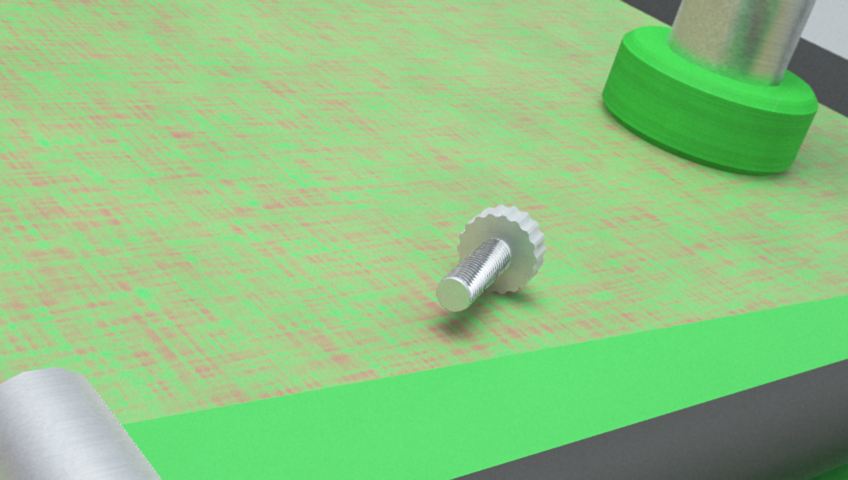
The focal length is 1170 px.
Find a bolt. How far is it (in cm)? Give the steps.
Pixel: (493, 256)
Endpoints: (460, 234), (516, 290)
Span in pixels = sqrt((516 - 460)^2 + (290 - 234)^2) = 79 px
Real span: about 2.2 cm
Depth = focal length * real span / span in pixels = 1170 * 2.2 / 79 = 32.6 cm
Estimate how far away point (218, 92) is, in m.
0.412
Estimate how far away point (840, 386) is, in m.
0.287
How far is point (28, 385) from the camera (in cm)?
19.9
